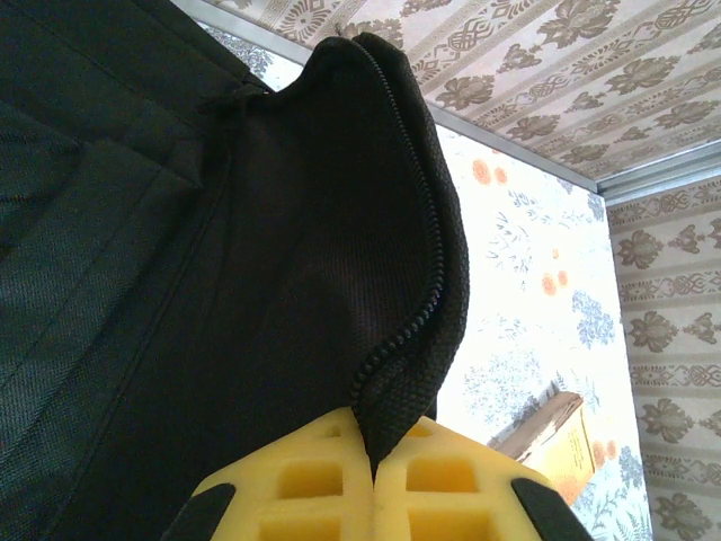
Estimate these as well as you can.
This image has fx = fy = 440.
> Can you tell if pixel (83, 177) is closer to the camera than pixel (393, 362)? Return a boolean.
False
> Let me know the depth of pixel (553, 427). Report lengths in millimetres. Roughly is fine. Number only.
490
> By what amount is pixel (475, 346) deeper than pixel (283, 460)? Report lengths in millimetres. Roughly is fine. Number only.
404
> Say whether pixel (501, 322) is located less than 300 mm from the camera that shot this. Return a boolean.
False
